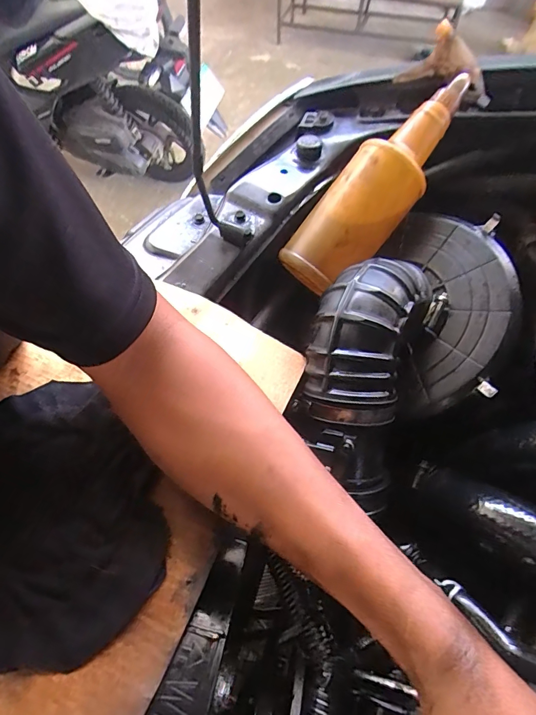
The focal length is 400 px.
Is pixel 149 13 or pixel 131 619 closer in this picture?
pixel 131 619

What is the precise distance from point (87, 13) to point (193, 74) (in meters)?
1.487

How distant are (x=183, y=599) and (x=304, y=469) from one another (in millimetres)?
118

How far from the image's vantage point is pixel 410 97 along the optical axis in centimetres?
49.3

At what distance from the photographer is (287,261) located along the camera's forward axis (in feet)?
1.444

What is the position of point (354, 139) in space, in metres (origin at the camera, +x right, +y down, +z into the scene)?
(0.107, -0.268, 0.495)

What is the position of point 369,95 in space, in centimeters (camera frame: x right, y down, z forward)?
(12.6, -32.5, 50.0)

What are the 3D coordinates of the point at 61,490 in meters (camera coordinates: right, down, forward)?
(-0.154, 0.099, 0.300)

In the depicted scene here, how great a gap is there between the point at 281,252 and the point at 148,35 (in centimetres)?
130.7

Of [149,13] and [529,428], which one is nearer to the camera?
[529,428]

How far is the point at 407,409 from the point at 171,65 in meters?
1.585

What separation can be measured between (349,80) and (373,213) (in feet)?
0.684

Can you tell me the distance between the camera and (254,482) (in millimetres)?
249

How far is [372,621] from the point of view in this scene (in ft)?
0.742

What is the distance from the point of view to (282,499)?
0.797 feet

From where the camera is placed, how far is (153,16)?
4.128 feet

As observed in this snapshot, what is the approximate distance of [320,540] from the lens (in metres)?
0.235

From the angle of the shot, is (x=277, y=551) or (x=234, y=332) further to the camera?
(x=234, y=332)

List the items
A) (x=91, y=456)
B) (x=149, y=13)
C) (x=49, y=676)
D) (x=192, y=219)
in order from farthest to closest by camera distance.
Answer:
(x=149, y=13), (x=192, y=219), (x=91, y=456), (x=49, y=676)

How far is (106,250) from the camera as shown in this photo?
0.771ft

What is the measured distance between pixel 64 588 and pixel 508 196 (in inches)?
24.33

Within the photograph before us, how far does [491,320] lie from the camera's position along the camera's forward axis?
0.407m

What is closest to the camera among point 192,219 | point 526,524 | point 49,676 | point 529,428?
point 49,676
